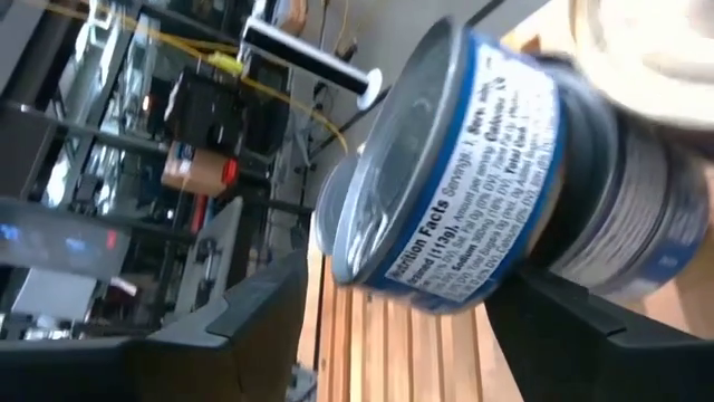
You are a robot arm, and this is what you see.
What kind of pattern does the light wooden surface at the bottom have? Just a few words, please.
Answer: Parallel slats or grooves
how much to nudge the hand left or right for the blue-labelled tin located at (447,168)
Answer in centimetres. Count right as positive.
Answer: +0.8
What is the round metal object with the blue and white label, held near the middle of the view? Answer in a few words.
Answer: A food can
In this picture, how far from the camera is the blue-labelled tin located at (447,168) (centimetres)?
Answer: 7.9
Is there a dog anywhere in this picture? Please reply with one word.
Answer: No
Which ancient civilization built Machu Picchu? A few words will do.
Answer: The Inca
